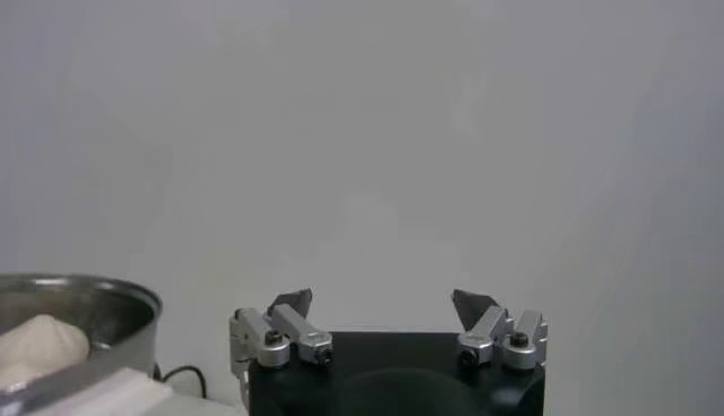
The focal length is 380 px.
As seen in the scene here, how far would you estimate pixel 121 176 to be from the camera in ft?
1.970

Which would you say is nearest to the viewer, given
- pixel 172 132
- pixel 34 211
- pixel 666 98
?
pixel 666 98

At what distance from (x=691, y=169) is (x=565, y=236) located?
143 millimetres

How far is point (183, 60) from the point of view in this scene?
0.573 m

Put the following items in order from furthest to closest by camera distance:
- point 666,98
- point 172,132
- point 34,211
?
point 34,211 > point 172,132 > point 666,98

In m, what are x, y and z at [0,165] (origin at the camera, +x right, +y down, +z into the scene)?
(-0.636, -0.081, 0.649)

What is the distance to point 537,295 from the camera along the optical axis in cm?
44.5

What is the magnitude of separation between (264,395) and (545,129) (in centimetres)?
42.4

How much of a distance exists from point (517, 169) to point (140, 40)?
1.961ft

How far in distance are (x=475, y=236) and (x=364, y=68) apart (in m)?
0.267

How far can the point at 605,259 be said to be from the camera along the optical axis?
0.423m

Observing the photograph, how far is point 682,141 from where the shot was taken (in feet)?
1.304

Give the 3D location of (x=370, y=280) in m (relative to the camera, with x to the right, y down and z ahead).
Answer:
(0.006, 0.092, 0.504)

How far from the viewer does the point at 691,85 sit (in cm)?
39.4

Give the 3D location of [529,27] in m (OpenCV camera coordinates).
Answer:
(0.193, -0.218, 0.439)

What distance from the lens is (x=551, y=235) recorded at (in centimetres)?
43.8

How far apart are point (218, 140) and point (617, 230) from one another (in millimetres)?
537

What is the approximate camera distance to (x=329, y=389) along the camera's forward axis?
130 mm

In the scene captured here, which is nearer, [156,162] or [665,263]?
[665,263]

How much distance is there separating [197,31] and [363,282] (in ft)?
1.493

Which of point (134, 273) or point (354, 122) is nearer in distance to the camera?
point (354, 122)

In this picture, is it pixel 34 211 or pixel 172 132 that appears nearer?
pixel 172 132

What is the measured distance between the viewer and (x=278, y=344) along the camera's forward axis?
14.5 centimetres
